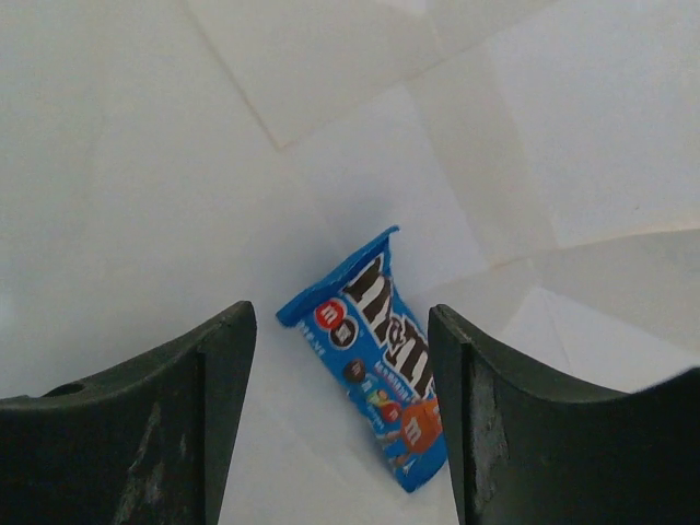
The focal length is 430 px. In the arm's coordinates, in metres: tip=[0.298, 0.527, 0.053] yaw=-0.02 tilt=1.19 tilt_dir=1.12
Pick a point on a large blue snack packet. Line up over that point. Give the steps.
Large blue snack packet: pixel (353, 317)
Spot straight below the gripper: (293, 308)
Offset right in the image: about 0.026 m
Offset up in the image: about -0.003 m
Image right, in the arm's axes = (cos(yaw), sin(yaw)) = (cos(-0.02), sin(-0.02)) = (1.000, -0.020)
Image up, in the arm's axes = (-sin(yaw), cos(yaw)) = (0.020, 1.000)
Move = offset right * image right + offset up * image up = 0.026 * (1.000, -0.020) + (-0.003) * (0.020, 1.000) = (0.026, -0.004) m
Target = tip + move = (0.298, 0.527) + (0.026, -0.004) = (0.324, 0.523) m
Length of the move = sqrt(0.026^2 + (-0.004)^2) = 0.026 m
Already lined up (within 0.02 m)? 0.026 >= 0.02, so no
